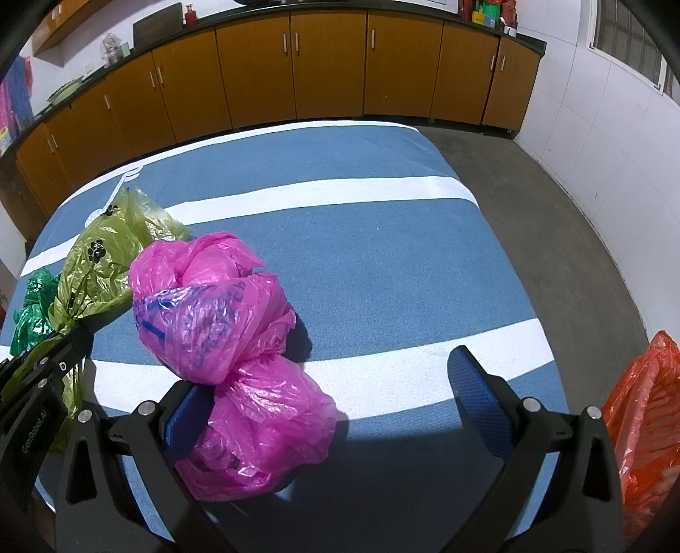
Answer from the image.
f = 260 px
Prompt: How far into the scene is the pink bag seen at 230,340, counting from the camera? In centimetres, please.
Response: The pink bag seen at 230,340 sits about 7.7 centimetres away.

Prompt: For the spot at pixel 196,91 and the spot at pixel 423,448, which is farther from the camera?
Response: The spot at pixel 196,91, by depth.

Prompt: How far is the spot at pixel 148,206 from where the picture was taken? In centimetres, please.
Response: Approximately 14.0 centimetres.

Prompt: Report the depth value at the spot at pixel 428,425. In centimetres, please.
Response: I'd say 9.5 centimetres.

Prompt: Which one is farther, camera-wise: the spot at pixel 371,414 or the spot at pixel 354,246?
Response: The more distant is the spot at pixel 354,246.

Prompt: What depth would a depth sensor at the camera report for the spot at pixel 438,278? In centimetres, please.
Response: Looks like 13.9 centimetres.

